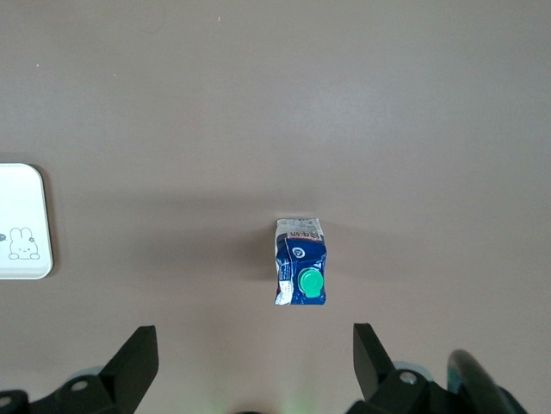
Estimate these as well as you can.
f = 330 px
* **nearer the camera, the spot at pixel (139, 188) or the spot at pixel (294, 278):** the spot at pixel (294, 278)
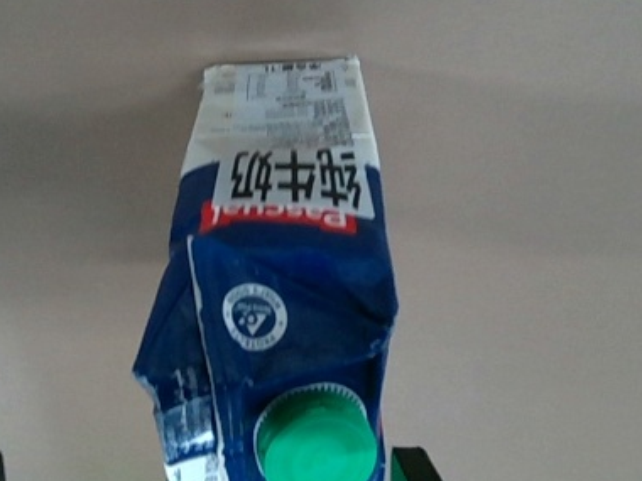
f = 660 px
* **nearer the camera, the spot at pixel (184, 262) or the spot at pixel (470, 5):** the spot at pixel (184, 262)
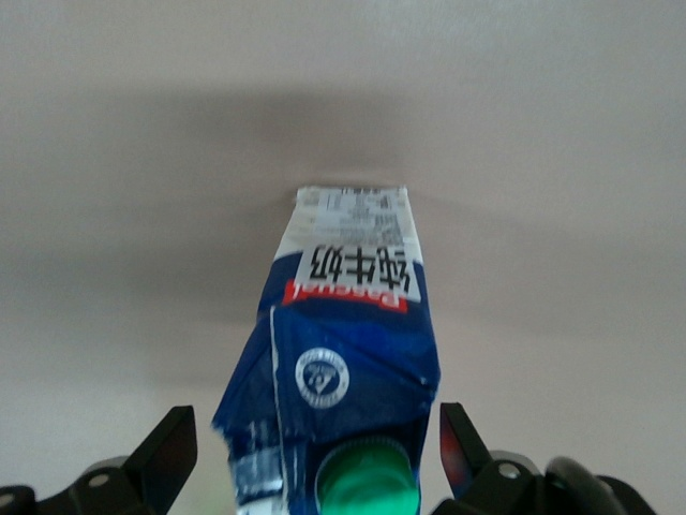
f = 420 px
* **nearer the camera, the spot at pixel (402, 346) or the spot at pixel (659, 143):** the spot at pixel (402, 346)
